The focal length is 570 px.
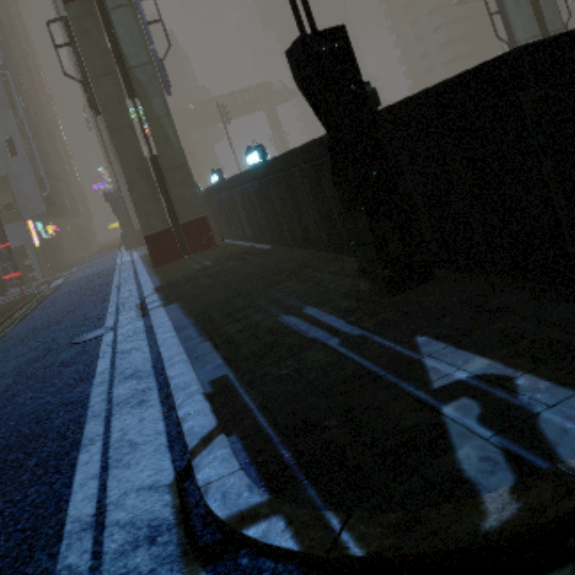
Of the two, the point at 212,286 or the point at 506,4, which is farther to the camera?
the point at 506,4

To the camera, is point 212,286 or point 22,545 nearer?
point 22,545

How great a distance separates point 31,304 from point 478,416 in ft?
66.5

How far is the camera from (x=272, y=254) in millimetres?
12541

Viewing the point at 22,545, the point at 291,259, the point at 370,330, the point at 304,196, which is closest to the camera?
the point at 22,545

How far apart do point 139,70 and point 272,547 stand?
1747cm

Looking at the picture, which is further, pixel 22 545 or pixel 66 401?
pixel 66 401

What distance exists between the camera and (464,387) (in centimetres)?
382

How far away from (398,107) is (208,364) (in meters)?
3.57

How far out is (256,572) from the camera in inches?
112

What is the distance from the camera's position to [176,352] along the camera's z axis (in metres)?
6.94

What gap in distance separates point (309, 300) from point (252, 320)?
76cm

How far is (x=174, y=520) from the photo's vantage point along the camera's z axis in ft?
11.4

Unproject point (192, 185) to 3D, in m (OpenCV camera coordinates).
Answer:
(-3.19, -3.45, 18.41)

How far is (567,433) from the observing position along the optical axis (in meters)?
3.03

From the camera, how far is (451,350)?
14.6 ft

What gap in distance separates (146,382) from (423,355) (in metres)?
3.16

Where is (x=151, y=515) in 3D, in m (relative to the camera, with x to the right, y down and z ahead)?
(-0.81, 1.30, 3.57)

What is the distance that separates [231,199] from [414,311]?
11.8 m

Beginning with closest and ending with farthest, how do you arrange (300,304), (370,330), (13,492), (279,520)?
(279,520) → (13,492) → (370,330) → (300,304)

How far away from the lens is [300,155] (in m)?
10.0

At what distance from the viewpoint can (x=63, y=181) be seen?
5770cm

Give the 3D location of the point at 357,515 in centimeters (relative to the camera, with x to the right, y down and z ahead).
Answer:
(32, 103, 290)
